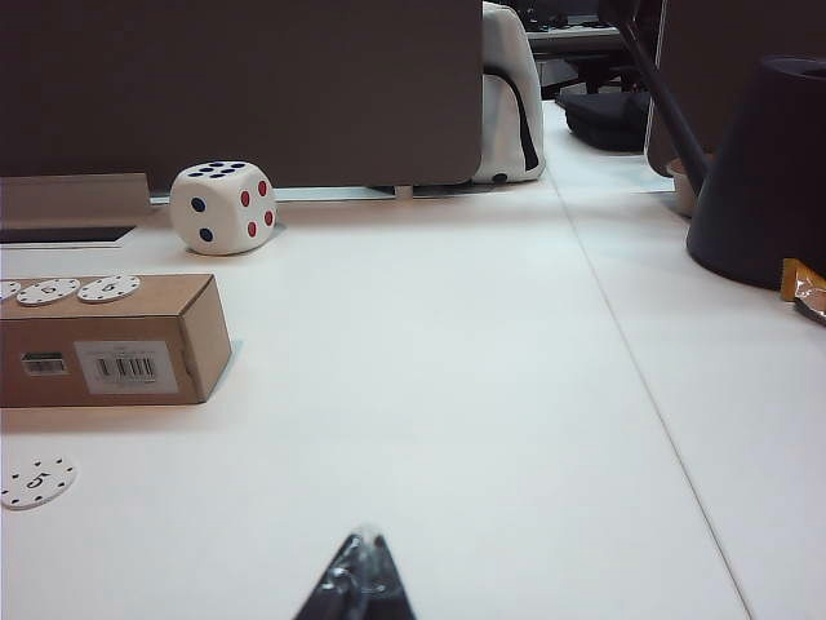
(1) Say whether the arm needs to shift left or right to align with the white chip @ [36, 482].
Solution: Left
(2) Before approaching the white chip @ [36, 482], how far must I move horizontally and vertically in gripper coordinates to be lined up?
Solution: Left by 20.9 cm, down by 17.3 cm
